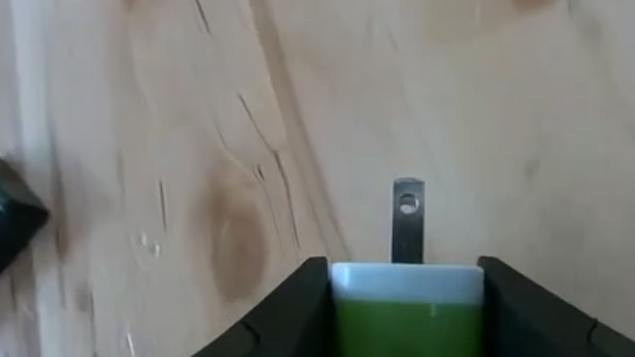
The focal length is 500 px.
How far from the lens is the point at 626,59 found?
130 millimetres

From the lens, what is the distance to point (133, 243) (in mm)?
153

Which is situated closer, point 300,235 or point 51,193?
point 300,235

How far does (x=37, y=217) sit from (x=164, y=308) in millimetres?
53

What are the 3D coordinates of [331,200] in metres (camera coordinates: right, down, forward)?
(0.004, 0.006, 0.140)

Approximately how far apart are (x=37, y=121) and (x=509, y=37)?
0.156 meters

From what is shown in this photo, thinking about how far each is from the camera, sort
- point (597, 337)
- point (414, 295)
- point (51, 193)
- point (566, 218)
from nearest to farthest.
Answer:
point (597, 337) < point (414, 295) < point (566, 218) < point (51, 193)

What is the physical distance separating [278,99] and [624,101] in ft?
0.318

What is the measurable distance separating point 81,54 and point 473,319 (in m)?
0.162

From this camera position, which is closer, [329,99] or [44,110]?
[329,99]

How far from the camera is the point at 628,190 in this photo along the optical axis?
0.392ft

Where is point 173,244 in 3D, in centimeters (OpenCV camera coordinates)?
(-4.2, 2.0, 14.9)

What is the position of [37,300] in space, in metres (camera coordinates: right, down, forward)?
(-0.085, 0.037, 0.156)

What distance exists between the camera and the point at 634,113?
0.125m

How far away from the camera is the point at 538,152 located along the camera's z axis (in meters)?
0.129

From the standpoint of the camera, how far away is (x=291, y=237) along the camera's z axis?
14.0 cm

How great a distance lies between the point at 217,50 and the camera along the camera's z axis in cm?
16.8

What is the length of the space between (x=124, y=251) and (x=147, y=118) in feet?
0.142

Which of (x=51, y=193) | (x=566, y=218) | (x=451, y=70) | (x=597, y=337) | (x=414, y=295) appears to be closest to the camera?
(x=597, y=337)

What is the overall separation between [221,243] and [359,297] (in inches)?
2.64

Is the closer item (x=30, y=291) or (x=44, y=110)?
(x=30, y=291)

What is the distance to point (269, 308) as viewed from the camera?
8.1 centimetres

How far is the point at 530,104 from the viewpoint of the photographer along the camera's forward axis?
0.438 ft
